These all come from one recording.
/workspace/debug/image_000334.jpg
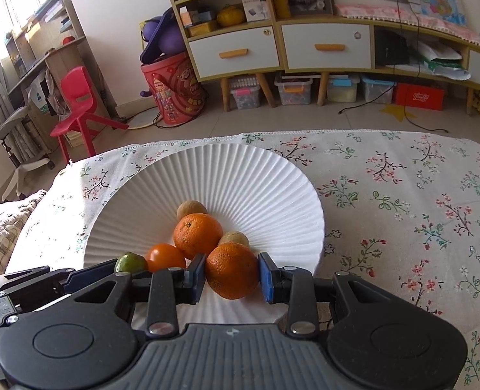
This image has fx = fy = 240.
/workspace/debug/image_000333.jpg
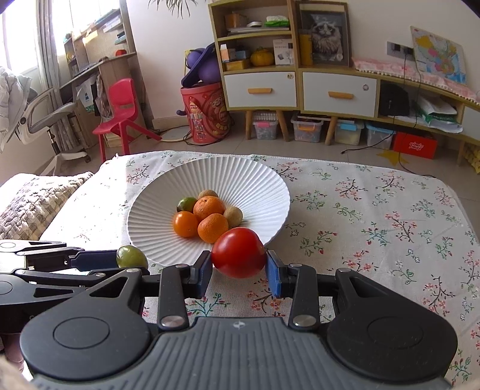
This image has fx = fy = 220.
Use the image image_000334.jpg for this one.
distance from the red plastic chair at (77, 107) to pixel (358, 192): 151.7cm
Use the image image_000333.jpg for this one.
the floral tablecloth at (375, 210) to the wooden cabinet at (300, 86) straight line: 85.6cm
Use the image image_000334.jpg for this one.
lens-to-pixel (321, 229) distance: 16.1cm
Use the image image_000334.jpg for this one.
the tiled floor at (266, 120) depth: 101.3cm
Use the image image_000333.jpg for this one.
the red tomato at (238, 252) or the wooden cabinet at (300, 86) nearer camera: the red tomato
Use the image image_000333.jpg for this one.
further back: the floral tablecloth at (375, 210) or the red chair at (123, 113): the red chair
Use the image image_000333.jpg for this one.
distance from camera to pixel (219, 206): 27.9cm
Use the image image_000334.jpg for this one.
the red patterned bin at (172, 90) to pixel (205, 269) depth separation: 92.3cm
